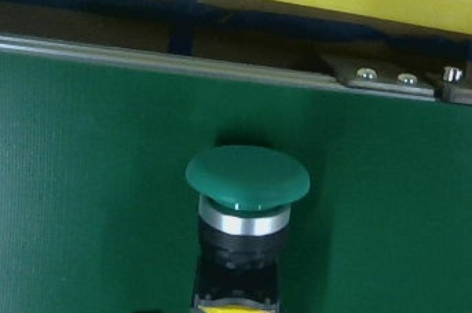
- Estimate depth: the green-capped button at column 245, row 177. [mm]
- 206 mm.
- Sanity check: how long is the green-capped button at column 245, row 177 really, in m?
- 0.040 m.
